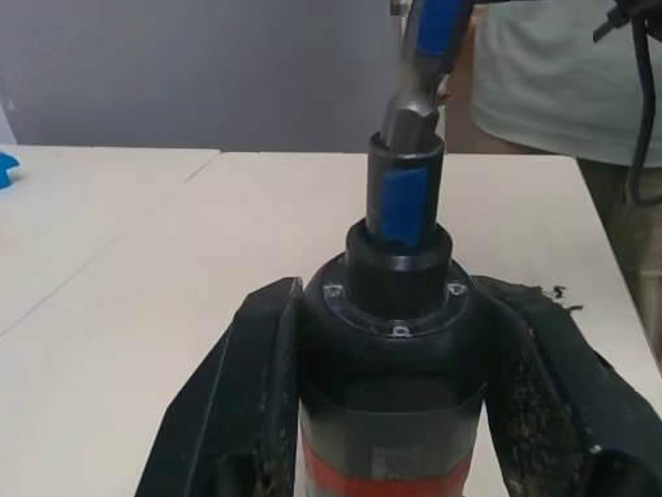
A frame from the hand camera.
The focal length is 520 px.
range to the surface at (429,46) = 6.8 cm
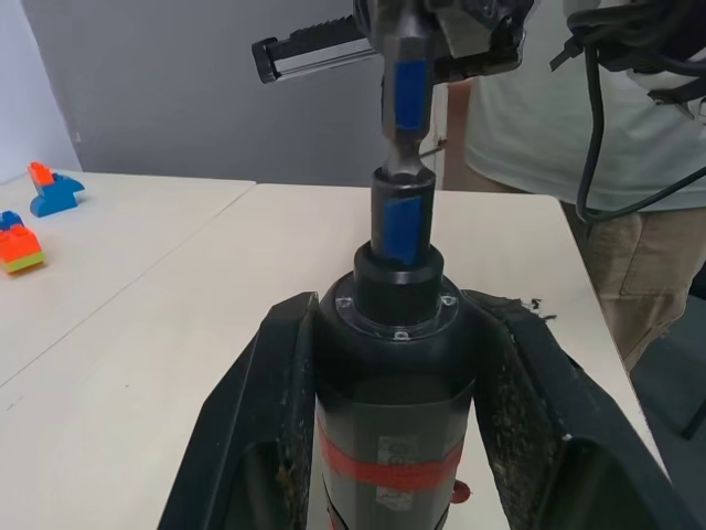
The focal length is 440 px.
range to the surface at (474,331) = 8.3 cm
